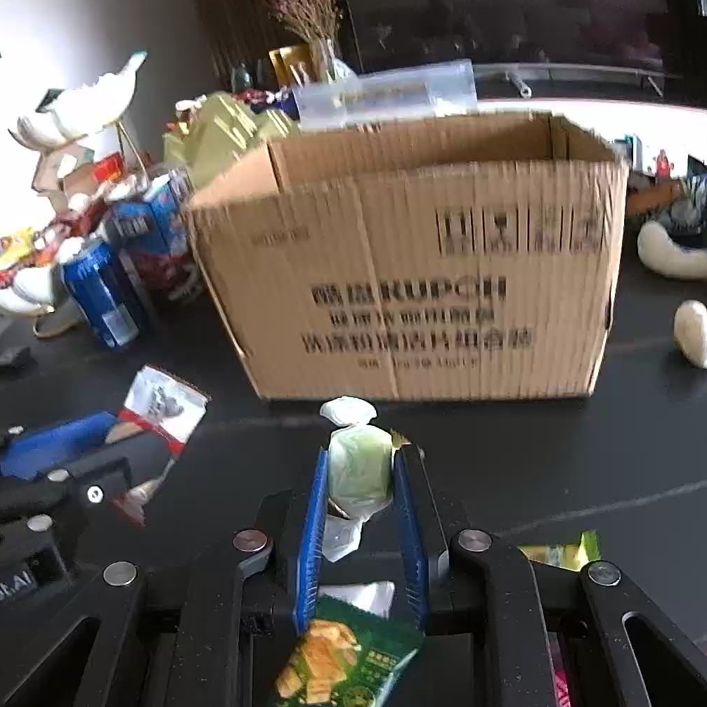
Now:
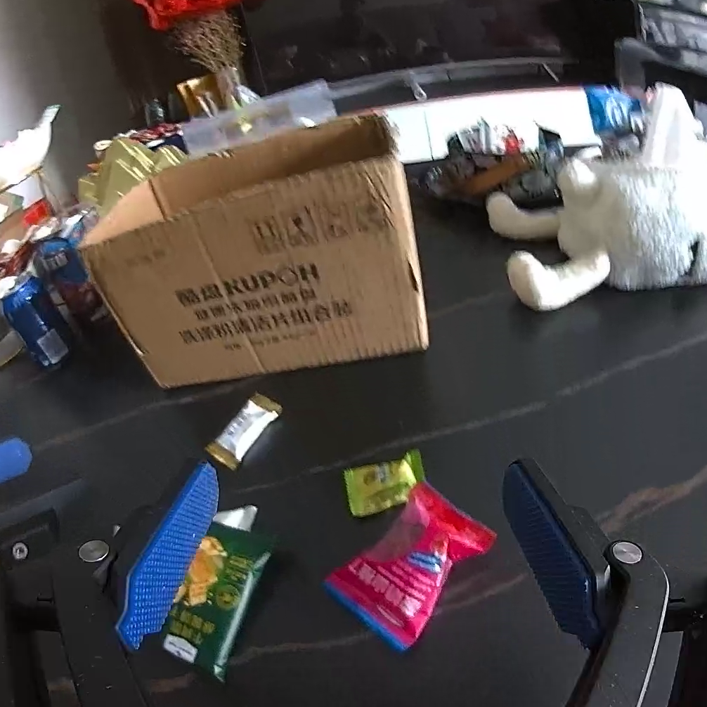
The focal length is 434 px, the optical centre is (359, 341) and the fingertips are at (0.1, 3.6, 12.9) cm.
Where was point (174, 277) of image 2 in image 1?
[314, 267]
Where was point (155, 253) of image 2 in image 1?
[295, 232]
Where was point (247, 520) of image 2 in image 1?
[382, 601]
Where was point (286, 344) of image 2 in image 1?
[437, 371]
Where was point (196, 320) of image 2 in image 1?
[329, 324]
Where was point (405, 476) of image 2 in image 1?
[580, 564]
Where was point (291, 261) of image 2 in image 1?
[477, 269]
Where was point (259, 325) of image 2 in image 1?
[412, 342]
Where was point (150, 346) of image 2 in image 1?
[257, 346]
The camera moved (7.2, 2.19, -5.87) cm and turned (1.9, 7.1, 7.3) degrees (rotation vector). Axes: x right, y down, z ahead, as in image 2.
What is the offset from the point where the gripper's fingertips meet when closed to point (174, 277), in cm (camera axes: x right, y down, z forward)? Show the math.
Match in image 1: (314, 267)
Lens distortion: too large to triangulate
Depth by eye: about 27.7 cm
Right of the camera: about -12.7 cm
Down from the camera: about -4.4 cm
From the fingertips = (right, down, depth) - fingertips = (-12.7, -4.4, 27.7) - (0.1, 3.6, 12.9) = (-12.8, -8.0, 14.8) cm
Between the fingers? no
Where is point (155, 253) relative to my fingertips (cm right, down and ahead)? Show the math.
Match in image 1: (295, 232)
Lens distortion: too large to triangulate
Depth by eye: about 26.3 cm
Right of the camera: about -13.6 cm
Down from the camera: about -5.9 cm
From the fingertips = (right, down, depth) - fingertips = (-13.6, -5.9, 26.3) - (0.1, 3.6, 12.9) = (-13.7, -9.5, 13.4) cm
Between the fingers? no
